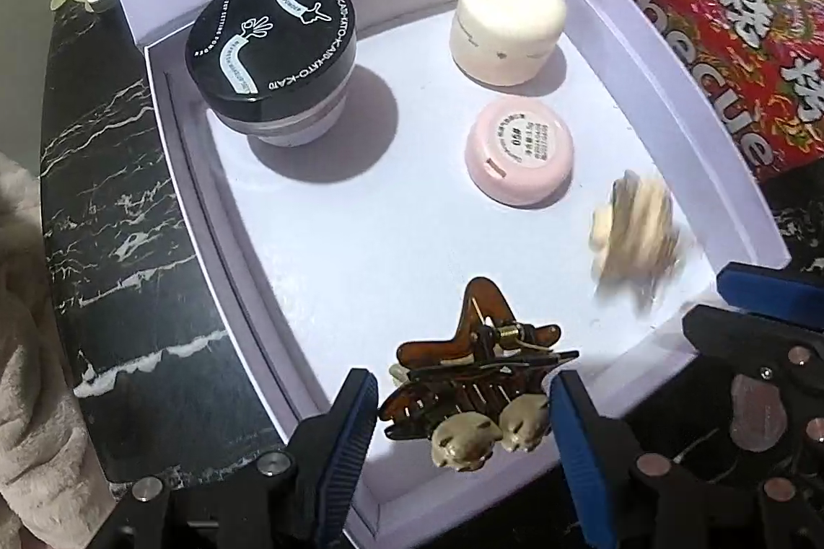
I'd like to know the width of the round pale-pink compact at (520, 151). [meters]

0.048 meters

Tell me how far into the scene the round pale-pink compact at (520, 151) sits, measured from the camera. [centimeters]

19.1 centimeters

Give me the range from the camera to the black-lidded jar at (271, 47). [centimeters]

13.4 centimeters

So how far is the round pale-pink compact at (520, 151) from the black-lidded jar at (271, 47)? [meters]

0.113 meters

